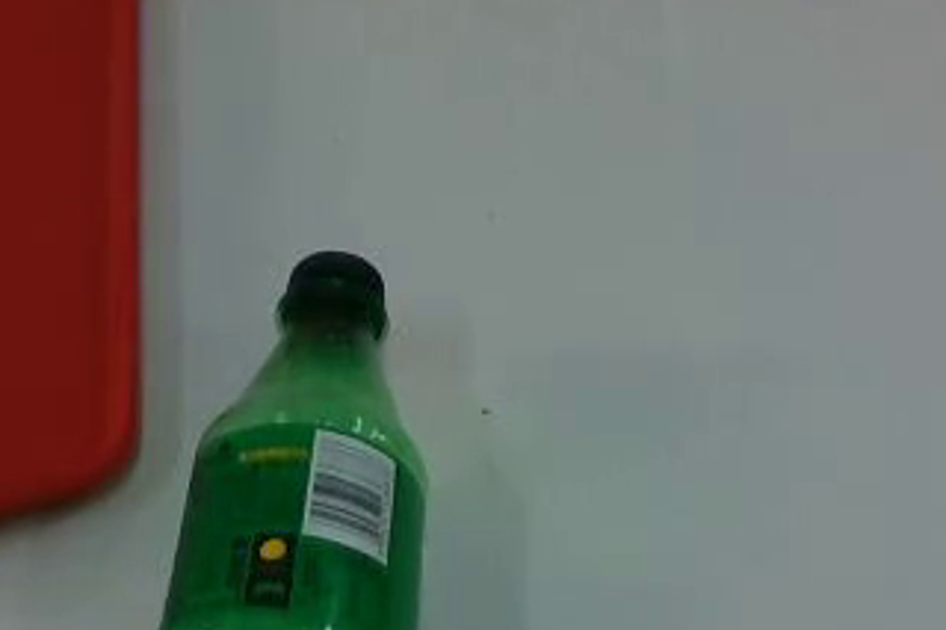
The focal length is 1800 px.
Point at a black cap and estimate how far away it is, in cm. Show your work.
Location: (335, 288)
Edges: (287, 284), (381, 297)
Apparent size = sqrt((381 - 287)**2 + (297 - 284)**2) = 95 px
True size ~ 2.8 cm
Depth = focal length * true size / apparent size = 1800 * 2.8 / 95 = 53.1 cm
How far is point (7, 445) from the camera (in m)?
0.53
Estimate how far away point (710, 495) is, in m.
0.51
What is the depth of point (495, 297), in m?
0.56
